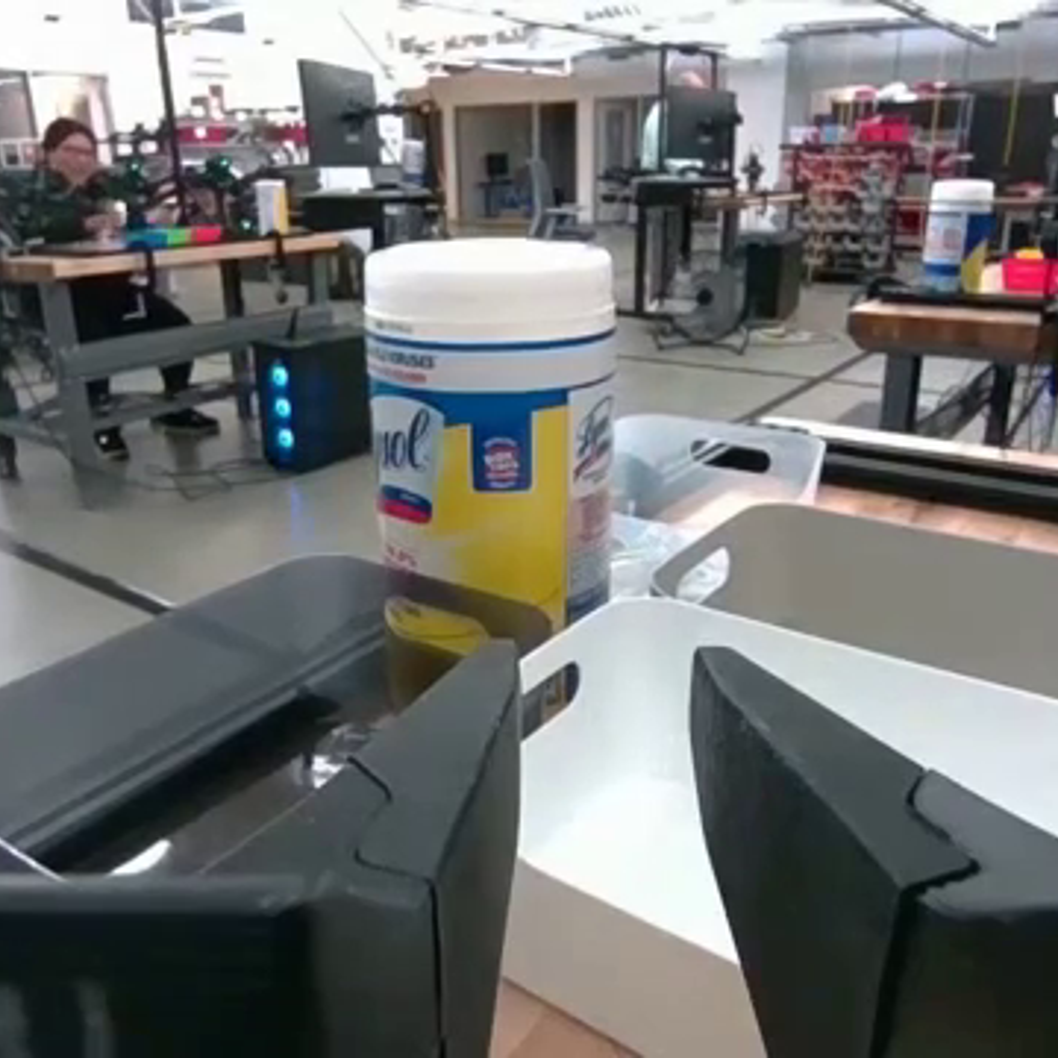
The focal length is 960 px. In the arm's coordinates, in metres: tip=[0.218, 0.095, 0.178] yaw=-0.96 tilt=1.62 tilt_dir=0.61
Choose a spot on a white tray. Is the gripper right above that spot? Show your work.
White tray: pixel (621, 950)
Where the gripper would land: below the image
Offset right in the image ≈ 0.014 m
Offset up in the image ≈ 0.118 m
Image right, in the arm's axes = (cos(yaw), sin(yaw)) = (cos(-0.96), sin(-0.96)) = (0.574, -0.819)
Image up, in the arm's axes = (-sin(yaw), cos(yaw)) = (0.819, 0.574)
Move = offset right · image right + offset up · image up = 0.014 · (0.574, -0.819) + 0.118 · (0.819, 0.574) = (0.105, 0.056) m
Goal = tip + move = (0.218, 0.095) + (0.105, 0.056) = (0.323, 0.151) m
Distance to move = √(0.105² + 0.056²) = 0.119 m
Lined up (within 0.02 m)? 0.119 ≥ 0.02, so no
